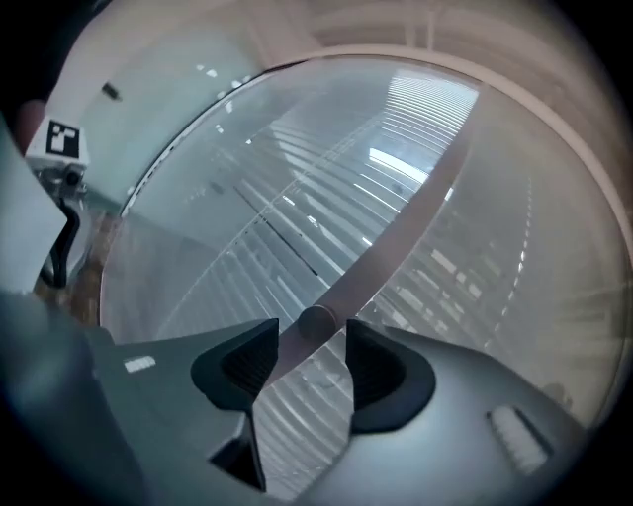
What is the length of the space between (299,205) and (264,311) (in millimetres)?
147

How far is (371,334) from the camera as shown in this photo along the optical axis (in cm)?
6.7

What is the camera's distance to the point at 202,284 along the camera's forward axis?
204 mm

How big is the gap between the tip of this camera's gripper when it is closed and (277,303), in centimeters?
7.1

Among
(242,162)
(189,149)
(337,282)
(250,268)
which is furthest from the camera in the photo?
(189,149)

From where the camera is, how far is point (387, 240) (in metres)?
0.13

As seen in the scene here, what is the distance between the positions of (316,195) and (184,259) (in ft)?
0.90

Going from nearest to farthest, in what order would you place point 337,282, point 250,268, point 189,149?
point 337,282
point 250,268
point 189,149

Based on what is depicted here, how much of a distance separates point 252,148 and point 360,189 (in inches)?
10.70

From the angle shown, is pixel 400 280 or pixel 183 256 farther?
pixel 183 256

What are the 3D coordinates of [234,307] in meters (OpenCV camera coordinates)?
(-0.102, 0.080, 0.174)

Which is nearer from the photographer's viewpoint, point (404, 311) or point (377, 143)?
point (404, 311)

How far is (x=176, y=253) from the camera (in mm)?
252

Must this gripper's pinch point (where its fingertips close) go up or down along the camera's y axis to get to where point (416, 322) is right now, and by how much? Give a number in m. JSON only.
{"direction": "down", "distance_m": 0.032}

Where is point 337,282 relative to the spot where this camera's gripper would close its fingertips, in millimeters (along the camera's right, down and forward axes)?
(28, -22, 21)

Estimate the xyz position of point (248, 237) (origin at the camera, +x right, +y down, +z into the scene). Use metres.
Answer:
(-0.094, -0.012, 0.208)

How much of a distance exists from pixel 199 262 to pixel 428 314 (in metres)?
0.34

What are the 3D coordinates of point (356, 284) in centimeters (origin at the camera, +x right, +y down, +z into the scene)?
(3.7, 3.2, 12.4)

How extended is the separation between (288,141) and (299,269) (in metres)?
0.26

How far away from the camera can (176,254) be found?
252 mm

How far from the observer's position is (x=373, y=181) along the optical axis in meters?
0.20

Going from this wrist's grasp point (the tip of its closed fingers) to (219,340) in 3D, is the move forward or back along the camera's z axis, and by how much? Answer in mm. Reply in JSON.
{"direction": "back", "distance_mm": 55}

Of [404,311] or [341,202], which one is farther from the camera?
[341,202]

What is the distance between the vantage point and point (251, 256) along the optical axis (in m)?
0.20

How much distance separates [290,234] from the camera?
0.19 meters

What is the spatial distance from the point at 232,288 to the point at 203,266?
0.08m

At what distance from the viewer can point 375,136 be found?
0.23m
